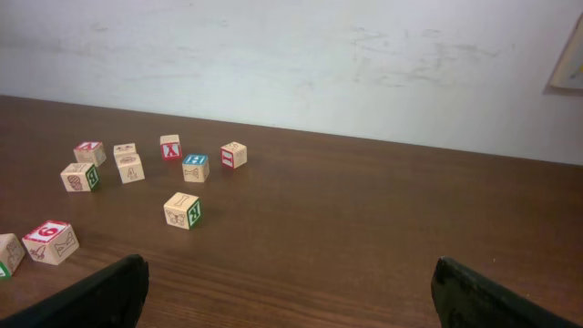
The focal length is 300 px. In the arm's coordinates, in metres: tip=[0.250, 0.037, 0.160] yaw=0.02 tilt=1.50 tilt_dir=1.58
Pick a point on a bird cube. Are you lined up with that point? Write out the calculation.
Bird cube: at (51, 244)
Spot straight below the gripper: below the image
Gap right in the image ≈ -0.229 m
Gap up in the image ≈ 0.149 m
Image right, in the arm's axes = (cos(yaw), sin(yaw)) = (cos(0.02), sin(0.02)) = (1.000, 0.020)
Image up, in the arm's axes = (-sin(yaw), cos(yaw)) = (-0.020, 1.000)
Move = gap right × image right + gap up × image up = -0.229 × (1.000, 0.020) + 0.149 × (-0.020, 1.000) = (-0.232, 0.144) m
Target = tip + move = (0.250, 0.037) + (-0.232, 0.144) = (0.018, 0.181) m
Length of the move = √((-0.232)² + 0.144²) = 0.273 m
Lined up (within 0.02 m)? 0.273 ≥ 0.02, so no
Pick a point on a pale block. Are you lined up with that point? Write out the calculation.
Pale block: at (79, 176)
Spot straight below the gripper: below the image
Gap right in the image ≈ -0.279 m
Gap up in the image ≈ 0.273 m
Image right, in the arm's axes = (cos(yaw), sin(yaw)) = (cos(0.02), sin(0.02)) = (1.000, 0.020)
Image up, in the arm's axes = (-sin(yaw), cos(yaw)) = (-0.020, 1.000)
Move = gap right × image right + gap up × image up = -0.279 × (1.000, 0.020) + 0.273 × (-0.020, 1.000) = (-0.284, 0.267) m
Target = tip + move = (0.250, 0.037) + (-0.284, 0.267) = (-0.034, 0.304) m
Length of the move = √((-0.284)² + 0.267²) = 0.390 m
Lined up (within 0.02 m)? 0.390 ≥ 0.02, so no
